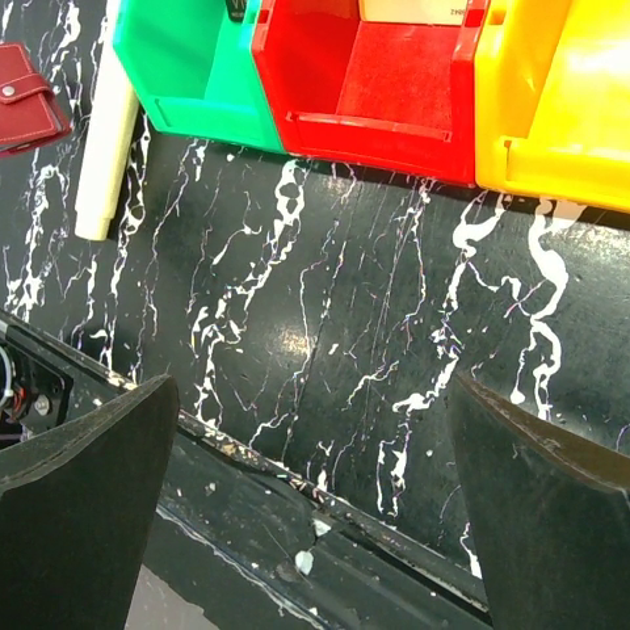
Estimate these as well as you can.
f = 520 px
axial distance tip to the yellow bin @ (605, 97): 15.9 centimetres
the green bin @ (185, 55) lateral side: left
TCP to the green bin @ (185, 55) along tool axis: 29.6 centimetres
